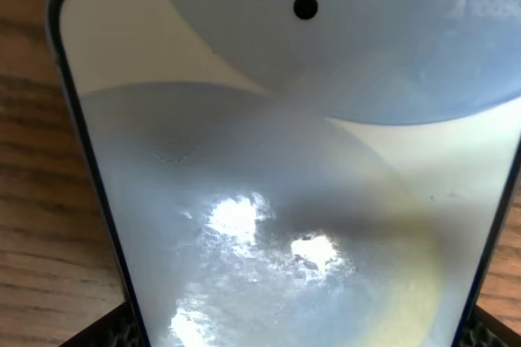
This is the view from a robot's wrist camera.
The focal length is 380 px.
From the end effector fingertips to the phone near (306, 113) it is 2.2 inches.
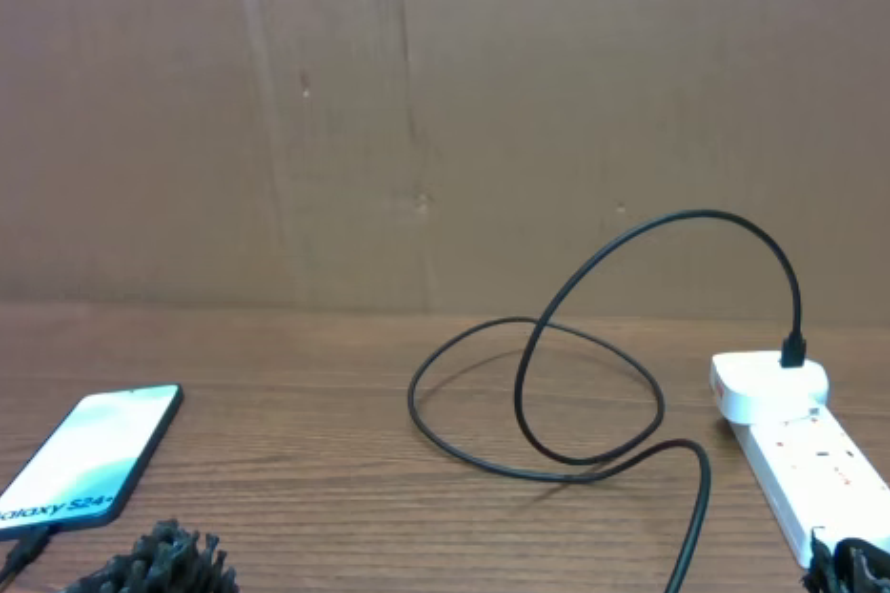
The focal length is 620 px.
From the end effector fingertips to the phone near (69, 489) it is 16.2 inches.
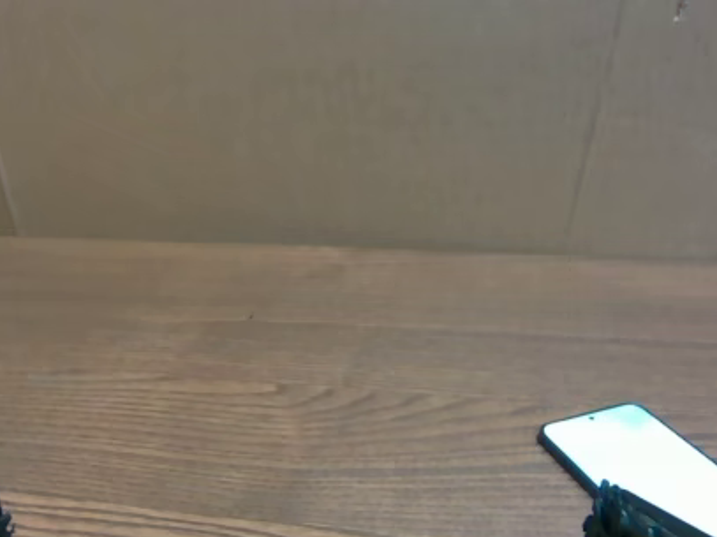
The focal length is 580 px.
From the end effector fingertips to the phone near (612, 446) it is 11.9 inches.
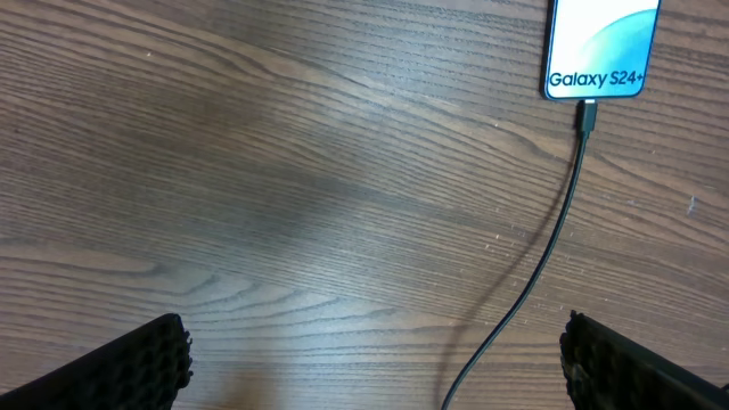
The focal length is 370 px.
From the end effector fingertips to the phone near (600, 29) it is 10.4 inches.
